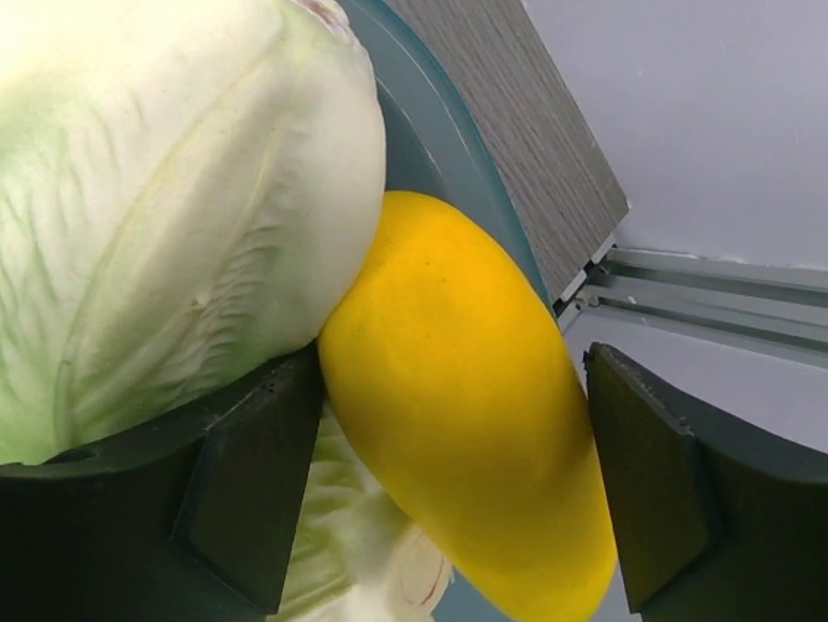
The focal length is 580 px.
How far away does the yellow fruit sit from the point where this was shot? About 0.116 metres.
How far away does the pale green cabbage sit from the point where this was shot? About 0.087 metres.
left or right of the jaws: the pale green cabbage Left.
